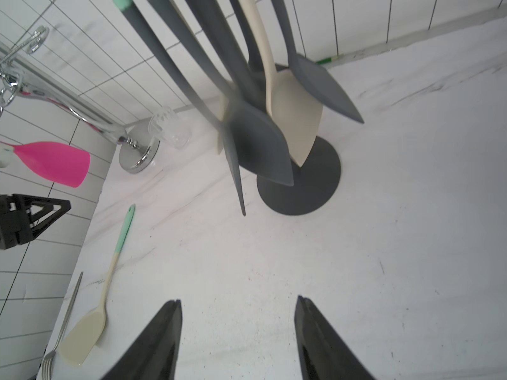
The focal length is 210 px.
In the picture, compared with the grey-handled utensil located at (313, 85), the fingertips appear lower.
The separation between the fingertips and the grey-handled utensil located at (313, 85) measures 197 mm.
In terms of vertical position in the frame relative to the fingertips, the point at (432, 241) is further up.
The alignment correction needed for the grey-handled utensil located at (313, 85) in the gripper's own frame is 73 mm right and 81 mm up.
